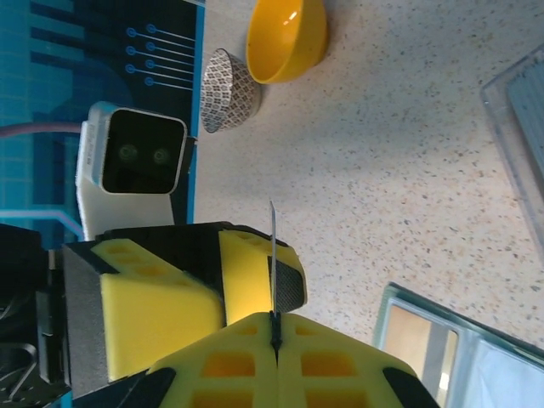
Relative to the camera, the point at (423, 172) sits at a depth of 0.263 meters.
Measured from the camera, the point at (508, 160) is 0.212 meters away.
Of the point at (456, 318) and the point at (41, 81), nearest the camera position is the point at (456, 318).
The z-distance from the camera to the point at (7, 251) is 0.185 meters.
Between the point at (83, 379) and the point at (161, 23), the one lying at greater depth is the point at (161, 23).
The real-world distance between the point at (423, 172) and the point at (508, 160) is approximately 0.060 meters.
